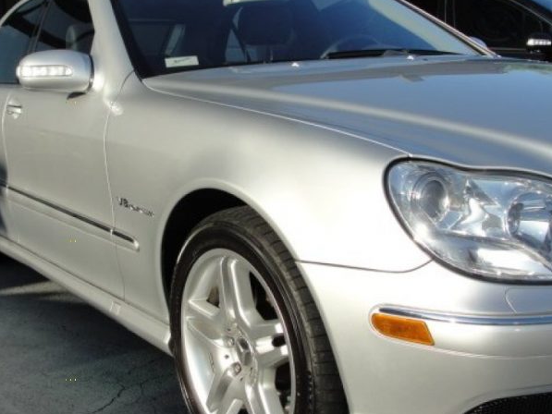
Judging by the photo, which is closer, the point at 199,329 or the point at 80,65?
the point at 199,329

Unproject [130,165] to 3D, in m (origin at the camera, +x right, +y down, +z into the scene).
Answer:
(-0.46, -0.13, 2.71)

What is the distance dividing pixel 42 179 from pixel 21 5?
1.40 m

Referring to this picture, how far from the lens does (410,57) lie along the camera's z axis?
10.4 ft

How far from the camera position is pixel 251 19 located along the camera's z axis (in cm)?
334

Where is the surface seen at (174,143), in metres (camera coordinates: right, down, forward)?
(-0.30, -0.19, 2.51)

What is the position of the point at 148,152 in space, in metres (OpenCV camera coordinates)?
(-0.39, -0.17, 2.63)

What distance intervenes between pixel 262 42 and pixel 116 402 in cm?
144

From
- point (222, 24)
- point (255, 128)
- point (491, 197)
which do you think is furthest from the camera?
point (222, 24)

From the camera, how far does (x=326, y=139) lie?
207 centimetres

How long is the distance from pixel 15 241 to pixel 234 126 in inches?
78.9

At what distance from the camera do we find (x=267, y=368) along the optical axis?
7.46 ft

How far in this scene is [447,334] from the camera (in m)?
1.80

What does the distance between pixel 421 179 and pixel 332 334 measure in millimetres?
405

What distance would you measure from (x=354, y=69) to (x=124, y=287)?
1.08m

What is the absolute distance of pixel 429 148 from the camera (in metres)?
1.97

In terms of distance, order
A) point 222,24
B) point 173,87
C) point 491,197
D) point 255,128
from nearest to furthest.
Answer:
point 491,197 < point 255,128 < point 173,87 < point 222,24

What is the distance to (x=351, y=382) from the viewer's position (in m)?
1.96

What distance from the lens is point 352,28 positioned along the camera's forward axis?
3.41 metres

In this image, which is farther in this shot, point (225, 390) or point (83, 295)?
point (83, 295)

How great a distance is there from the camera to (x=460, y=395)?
6.01 feet

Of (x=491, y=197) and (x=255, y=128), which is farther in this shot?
(x=255, y=128)

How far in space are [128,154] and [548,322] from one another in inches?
57.7
